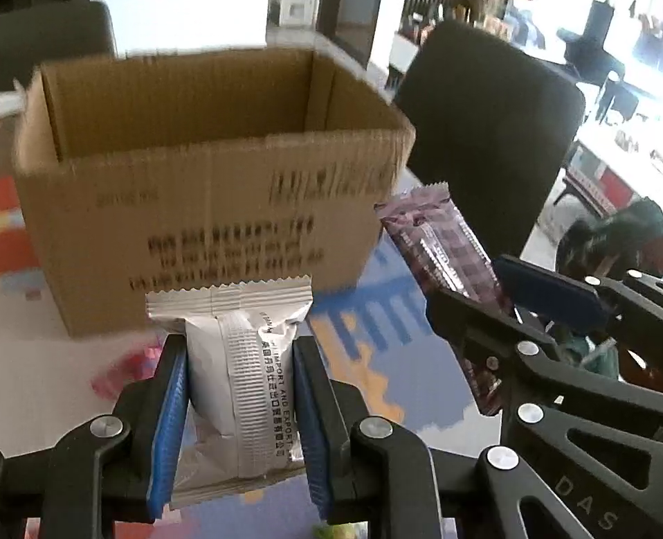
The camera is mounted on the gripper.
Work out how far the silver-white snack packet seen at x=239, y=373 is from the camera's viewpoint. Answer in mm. Somewhere near 106 mm.
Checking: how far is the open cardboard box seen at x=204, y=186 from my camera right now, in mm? 210 mm or so.
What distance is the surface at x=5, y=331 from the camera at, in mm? Roughly 247 mm.
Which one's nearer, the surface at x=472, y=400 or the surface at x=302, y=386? Should be the surface at x=302, y=386.
